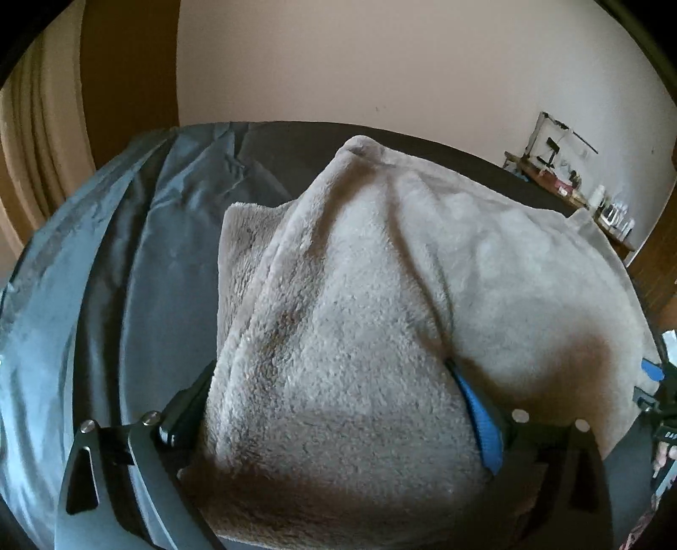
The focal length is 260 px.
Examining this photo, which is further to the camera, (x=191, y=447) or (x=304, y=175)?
(x=304, y=175)

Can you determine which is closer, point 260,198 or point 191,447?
point 191,447

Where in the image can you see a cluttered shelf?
(571,186)

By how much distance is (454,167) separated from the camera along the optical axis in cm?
35.9

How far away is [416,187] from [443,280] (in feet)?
0.340

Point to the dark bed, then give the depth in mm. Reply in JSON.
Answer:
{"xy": [127, 296], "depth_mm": 146}

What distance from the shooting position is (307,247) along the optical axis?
0.134 m

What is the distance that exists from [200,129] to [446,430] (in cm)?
54.3

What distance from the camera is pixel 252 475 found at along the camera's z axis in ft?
0.230

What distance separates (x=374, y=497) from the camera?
6.8 centimetres

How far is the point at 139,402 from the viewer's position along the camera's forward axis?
0.346ft

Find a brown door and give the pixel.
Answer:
(127, 64)

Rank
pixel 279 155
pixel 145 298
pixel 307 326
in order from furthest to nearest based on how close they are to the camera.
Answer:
pixel 279 155 → pixel 145 298 → pixel 307 326

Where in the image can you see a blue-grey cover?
[55,296]

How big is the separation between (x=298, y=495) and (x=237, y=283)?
11.2cm

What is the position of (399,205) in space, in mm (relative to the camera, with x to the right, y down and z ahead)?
(45, -63, 180)

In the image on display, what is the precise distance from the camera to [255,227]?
16.2 cm

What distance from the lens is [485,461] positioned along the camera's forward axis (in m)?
0.067

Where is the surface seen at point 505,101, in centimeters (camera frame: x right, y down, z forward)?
(100.8, -114.5, 99.5)

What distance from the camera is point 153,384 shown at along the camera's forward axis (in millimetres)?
115

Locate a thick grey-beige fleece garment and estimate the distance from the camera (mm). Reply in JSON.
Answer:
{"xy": [381, 275], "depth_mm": 123}

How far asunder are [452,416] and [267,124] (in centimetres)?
50.0
